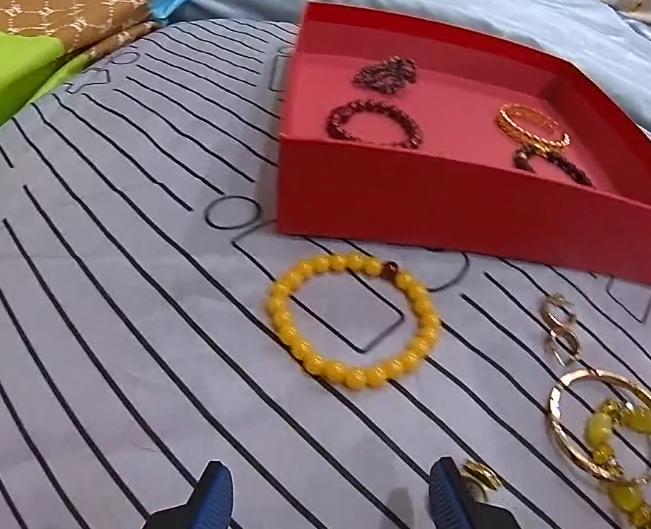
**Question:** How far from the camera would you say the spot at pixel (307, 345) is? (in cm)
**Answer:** Roughly 15.8 centimetres from the viewpoint.

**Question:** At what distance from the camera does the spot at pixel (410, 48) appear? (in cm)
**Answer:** Somewhere near 35.4 centimetres.

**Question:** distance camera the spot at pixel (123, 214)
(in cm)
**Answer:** Somewhere near 20.0 centimetres.

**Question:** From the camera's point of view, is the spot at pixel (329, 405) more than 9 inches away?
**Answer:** Nope

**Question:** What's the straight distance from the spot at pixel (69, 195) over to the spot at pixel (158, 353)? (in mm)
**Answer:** Somewhere around 113 millimetres.

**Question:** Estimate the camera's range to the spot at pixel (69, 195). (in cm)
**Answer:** The spot at pixel (69, 195) sits about 20.6 centimetres away.

